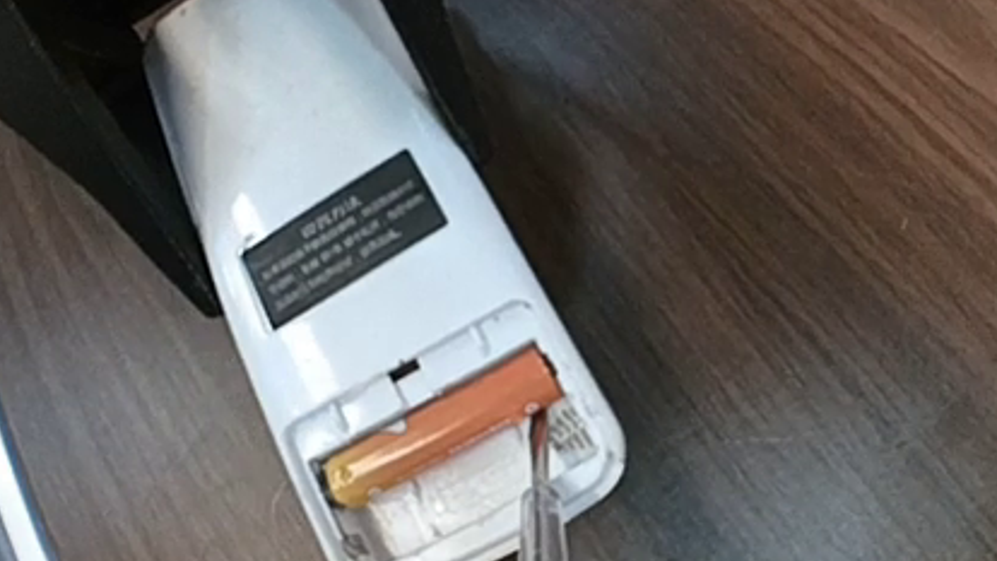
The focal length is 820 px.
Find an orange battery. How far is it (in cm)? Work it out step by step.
Position in the image: (492, 400)
Opposite edges: (328, 493), (552, 369)
Apparent size = √((552 - 328)² + (493 - 369)²) = 256 px
Real size ≈ 4.3 cm
Distance from the camera = focal length · real size / apparent size = 820 · 4.3 / 256 = 13.8 cm
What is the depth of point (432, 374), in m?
0.132
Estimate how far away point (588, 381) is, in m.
0.129
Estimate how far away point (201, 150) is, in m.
0.150
